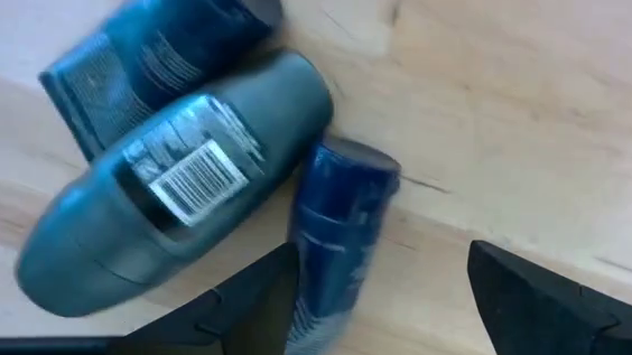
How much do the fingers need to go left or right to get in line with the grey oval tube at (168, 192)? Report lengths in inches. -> 2.6 in to the left
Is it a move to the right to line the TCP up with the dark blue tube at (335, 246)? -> no
